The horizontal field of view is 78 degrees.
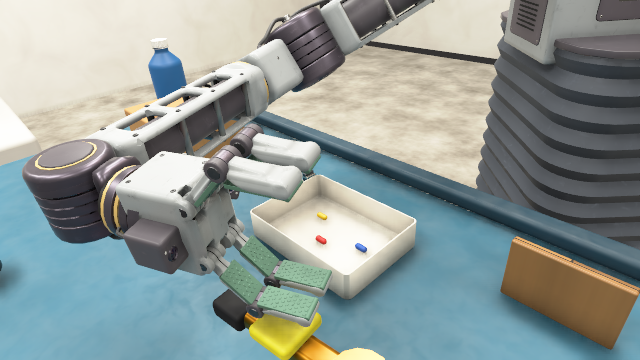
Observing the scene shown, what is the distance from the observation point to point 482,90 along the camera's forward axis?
144.69 inches

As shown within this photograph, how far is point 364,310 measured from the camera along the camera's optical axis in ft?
1.716

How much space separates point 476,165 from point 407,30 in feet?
10.875

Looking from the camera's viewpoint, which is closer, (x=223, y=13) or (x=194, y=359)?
(x=194, y=359)

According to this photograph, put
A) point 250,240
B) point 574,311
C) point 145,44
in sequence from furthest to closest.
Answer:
point 145,44
point 574,311
point 250,240

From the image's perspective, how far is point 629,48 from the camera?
0.570 metres

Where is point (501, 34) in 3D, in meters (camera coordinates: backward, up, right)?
(-4.397, 1.606, 2.004)

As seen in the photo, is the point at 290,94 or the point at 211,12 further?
the point at 211,12

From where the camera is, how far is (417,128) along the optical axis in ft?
9.992

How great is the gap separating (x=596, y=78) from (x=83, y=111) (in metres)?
4.298

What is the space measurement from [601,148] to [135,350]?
743mm

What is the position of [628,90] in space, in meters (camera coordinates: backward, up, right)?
(-0.590, 0.133, 0.457)

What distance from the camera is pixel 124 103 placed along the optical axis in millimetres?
4017

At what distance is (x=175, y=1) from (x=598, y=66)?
472.3 centimetres

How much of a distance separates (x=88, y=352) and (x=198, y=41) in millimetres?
4825

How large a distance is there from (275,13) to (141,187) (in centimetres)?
559.7

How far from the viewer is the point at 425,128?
9.961 ft

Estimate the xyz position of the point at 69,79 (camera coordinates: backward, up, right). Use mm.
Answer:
(-3998, 1009, -2514)

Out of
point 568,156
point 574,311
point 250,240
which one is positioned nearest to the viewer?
point 250,240

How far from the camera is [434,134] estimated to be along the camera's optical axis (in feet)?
9.630

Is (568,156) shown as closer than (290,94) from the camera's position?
Yes

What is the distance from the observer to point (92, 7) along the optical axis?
3.928 m

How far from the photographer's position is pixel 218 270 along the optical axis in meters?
0.319
